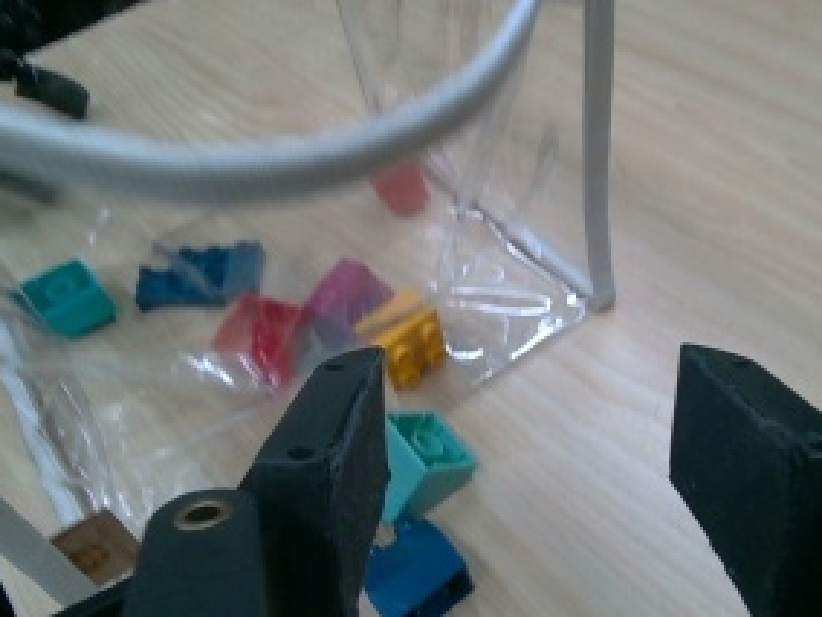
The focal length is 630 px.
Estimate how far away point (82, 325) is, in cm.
31.1
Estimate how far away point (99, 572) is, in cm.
21.1
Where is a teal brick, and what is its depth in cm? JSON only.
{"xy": [432, 464], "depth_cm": 24.4}
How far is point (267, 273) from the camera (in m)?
0.332
